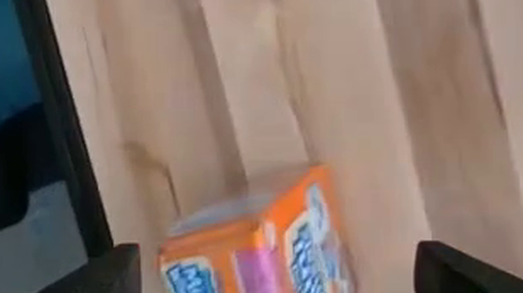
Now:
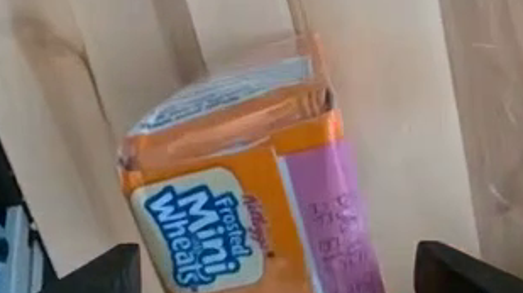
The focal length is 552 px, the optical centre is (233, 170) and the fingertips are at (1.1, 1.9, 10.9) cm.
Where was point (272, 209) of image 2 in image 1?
[227, 279]
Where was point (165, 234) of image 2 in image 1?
[174, 289]
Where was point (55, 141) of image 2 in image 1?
[143, 229]
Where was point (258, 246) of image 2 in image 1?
out of view
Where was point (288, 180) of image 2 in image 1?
[236, 264]
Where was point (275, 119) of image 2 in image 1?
[234, 231]
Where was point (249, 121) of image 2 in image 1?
[221, 231]
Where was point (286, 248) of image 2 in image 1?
out of view
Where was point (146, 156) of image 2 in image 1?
[170, 246]
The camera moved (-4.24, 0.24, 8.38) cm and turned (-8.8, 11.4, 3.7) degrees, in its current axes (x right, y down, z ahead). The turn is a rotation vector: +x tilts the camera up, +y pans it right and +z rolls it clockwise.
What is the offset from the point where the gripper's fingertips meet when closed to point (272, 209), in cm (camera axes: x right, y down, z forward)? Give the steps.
In image 1: (227, 279)
Lens distortion: small
Corrected for the turn = (227, 279) rotated by (8.8, -11.4, -3.7) degrees = (121, 198)
Shift in x = 121 - 272 = -151 px
Pixels from centre = 121 - 233 = -112 px
Depth = (focal length * move right - pixels from centre * move ahead) / shift = (552 * (-4.24) - (-112) * 8.38) / (-151) = (-2340.48 - (-938.56)) / (-151) = -1401.92 / (-151) = 9.3 cm
Right of the camera = (x - centre x) * depth / focal length = (272 - 233) * 9.3 / 552 = 0.7 cm
Down from the camera = (y - centre y) * depth / focal length = (209 - 170) * 9.3 / 552 = 0.7 cm
From the fingertips = (right, down, depth) - fingertips = (0.7, 0.7, 9.3) - (1.1, 1.9, 10.9) = (-0.4, -1.2, -1.6) cm
Between the fingers? maybe
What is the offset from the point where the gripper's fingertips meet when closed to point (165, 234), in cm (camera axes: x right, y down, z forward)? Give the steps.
In image 1: (174, 289)
Lens distortion: small
Corrected for the turn = (174, 289) rotated by (8.8, -11.4, -3.7) degrees = (67, 212)
Shift in x = 67 - 165 = -98 px
Pixels from centre = 67 - 233 = -166 px
Depth = (focal length * move right - pixels from centre * move ahead) / shift = (552 * (-4.24) - (-166) * 8.38) / (-98) = (-2340.48 - (-1391.08)) / (-98) = -949.4 / (-98) = 9.7 cm
Right of the camera = (x - centre x) * depth / focal length = (165 - 233) * 9.7 / 552 = -1.2 cm
Down from the camera = (y - centre y) * depth / focal length = (234 - 170) * 9.7 / 552 = 1.1 cm
From the fingertips = (right, down, depth) - fingertips = (-1.2, 1.1, 9.7) - (1.1, 1.9, 10.9) = (-2.3, -0.8, -1.2) cm
Between the fingers? maybe
